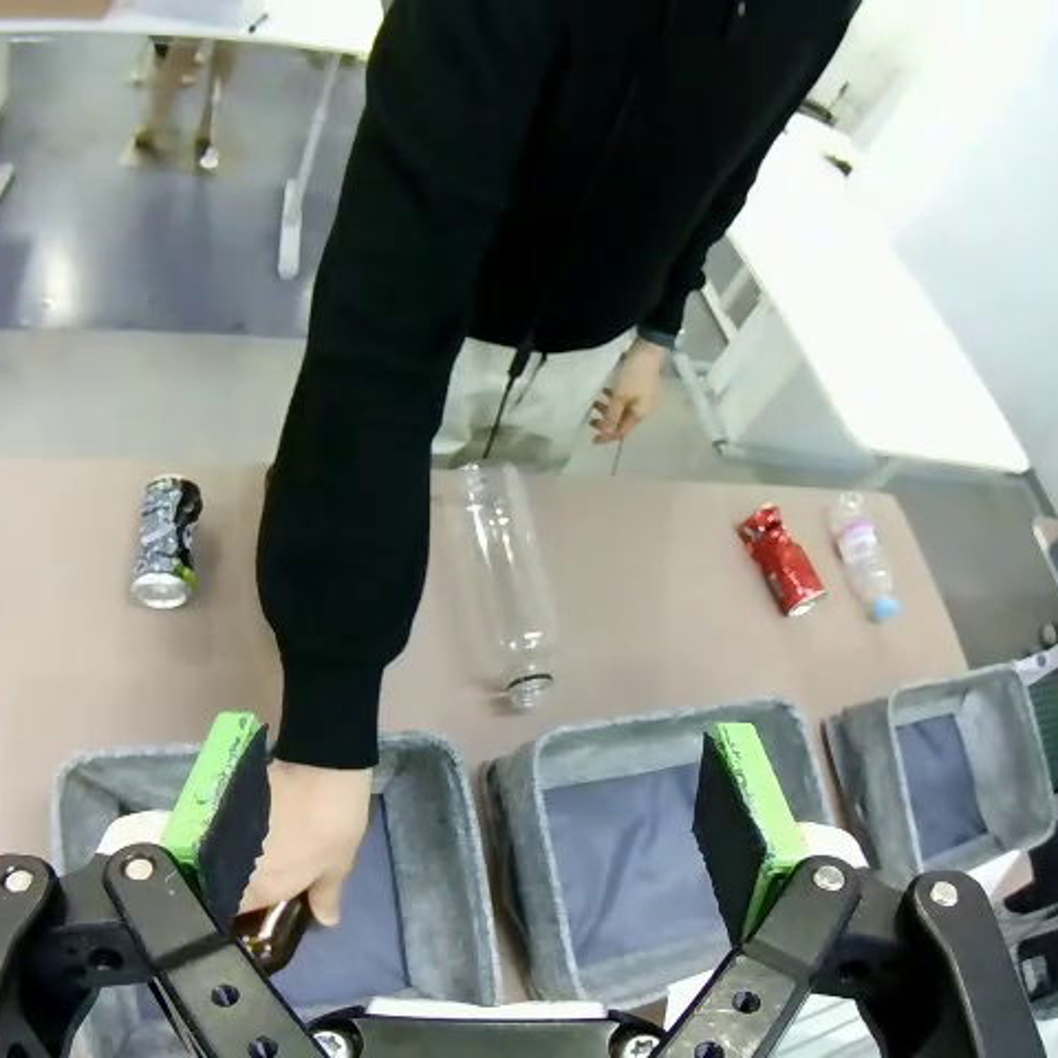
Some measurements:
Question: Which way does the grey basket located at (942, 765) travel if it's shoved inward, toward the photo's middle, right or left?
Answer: left

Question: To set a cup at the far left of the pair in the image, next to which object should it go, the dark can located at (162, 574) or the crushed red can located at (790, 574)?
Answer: the dark can

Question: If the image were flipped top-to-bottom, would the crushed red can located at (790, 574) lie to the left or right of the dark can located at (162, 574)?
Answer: right

